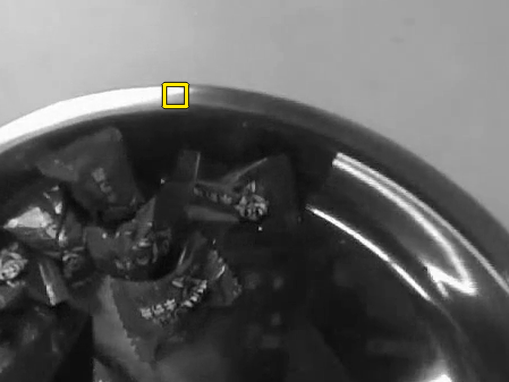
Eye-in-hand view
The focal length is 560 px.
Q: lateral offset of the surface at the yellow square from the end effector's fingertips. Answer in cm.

left by 0.5

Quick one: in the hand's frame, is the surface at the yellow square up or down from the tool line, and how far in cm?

up by 4.4

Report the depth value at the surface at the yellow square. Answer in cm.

16.1

